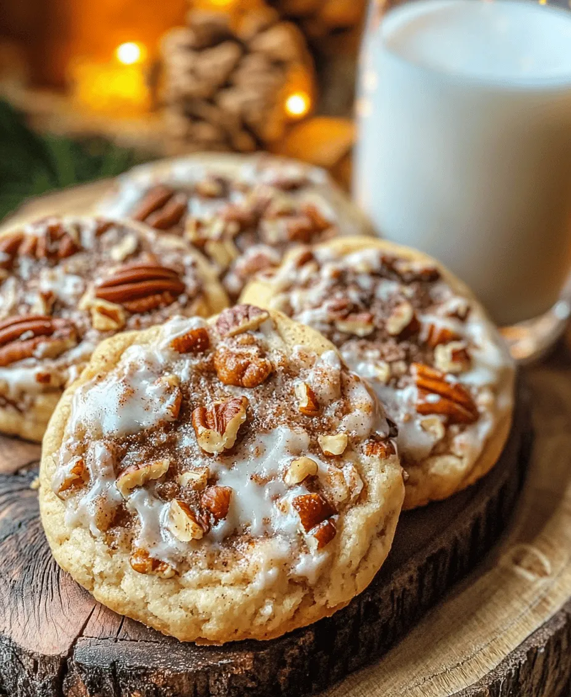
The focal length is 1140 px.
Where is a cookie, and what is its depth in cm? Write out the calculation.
Position in the image: (221, 478)
Edges: (42, 464), (402, 492)
Apparent size = sqrt((402 - 42)^2 + (492 - 464)^2) = 361 px
True size ≈ 8.8 cm
Depth = focal length * true size / apparent size = 1140 * 8.8 / 361 = 27.8 cm
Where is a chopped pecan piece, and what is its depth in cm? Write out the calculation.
Position in the image: (141, 287)
Edges: (95, 289), (184, 284)
Apparent size = sqrt((184 - 95)^2 + (289 - 284)^2) = 89 px
True size ≈ 2.5 cm
Depth = focal length * true size / apparent size = 1140 * 2.5 / 89 = 32.0 cm
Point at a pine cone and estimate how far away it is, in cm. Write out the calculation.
Position in the image: (232, 79)
Edges: (168, 132), (295, 26)
Apparent size = sqrt((295 - 168)^2 + (132 - 26)^2) = 165 px
True size ≈ 6.8 cm
Depth = focal length * true size / apparent size = 1140 * 6.8 / 165 = 47.0 cm
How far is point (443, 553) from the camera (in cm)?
29.6
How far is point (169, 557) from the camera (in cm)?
27.3
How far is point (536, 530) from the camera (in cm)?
32.1
